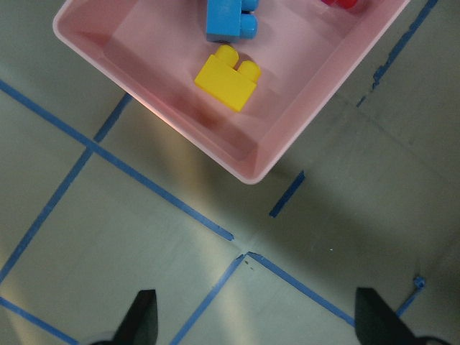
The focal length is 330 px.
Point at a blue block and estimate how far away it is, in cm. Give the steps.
Pixel: (228, 24)
Edges: (207, 21), (256, 21)
Size in the image = 256 - 207 = 49 px
Actual size ≈ 5.7 cm
Distance = focal length × actual size / size in the image = 330 × 5.7 / 49 = 38.4 cm
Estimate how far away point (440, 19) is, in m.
0.43
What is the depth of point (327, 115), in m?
0.44
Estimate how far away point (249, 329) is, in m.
0.47
